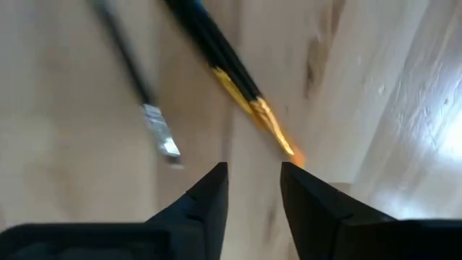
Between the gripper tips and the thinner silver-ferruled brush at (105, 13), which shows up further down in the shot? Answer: the gripper tips
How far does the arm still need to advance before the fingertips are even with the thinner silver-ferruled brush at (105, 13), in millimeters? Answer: 18 millimeters
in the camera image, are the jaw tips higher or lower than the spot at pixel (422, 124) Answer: lower
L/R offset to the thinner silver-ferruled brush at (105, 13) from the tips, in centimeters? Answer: left 6.8 centimeters
